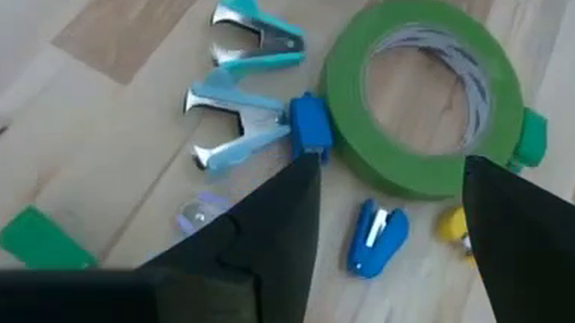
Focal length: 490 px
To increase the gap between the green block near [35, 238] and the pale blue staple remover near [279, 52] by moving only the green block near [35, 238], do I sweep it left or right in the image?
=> left
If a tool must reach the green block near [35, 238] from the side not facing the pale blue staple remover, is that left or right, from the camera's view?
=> left
